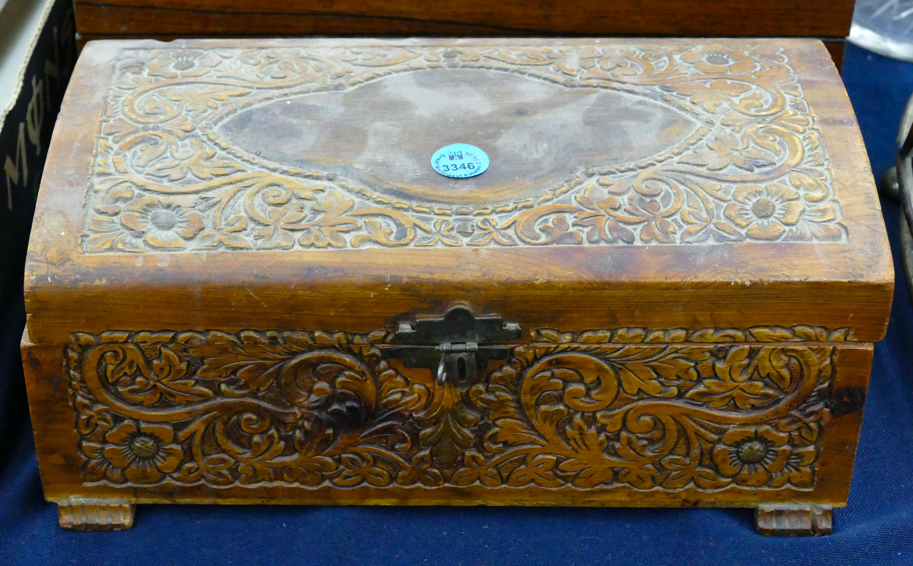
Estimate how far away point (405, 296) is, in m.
0.674
